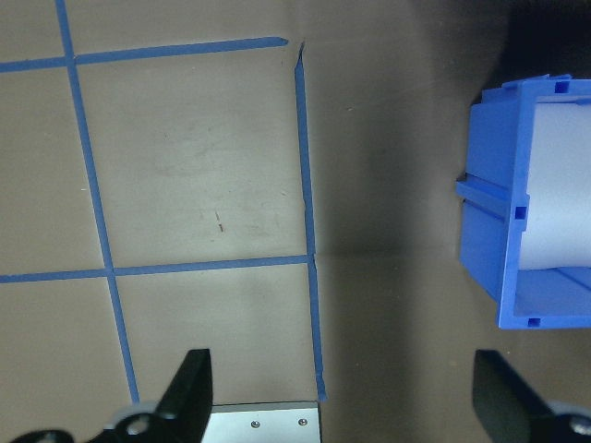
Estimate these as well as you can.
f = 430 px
What is the distance between the camera and point <234, 251>? Report lengths in cm. Just the number.
49.6

What's the range from the camera to point <76, 321>? Report lengths in cm. Just the number.
52.3

How far do you reckon point <6, 375> is from point <76, 321>? Report lengths in cm. Just the number.
12.8

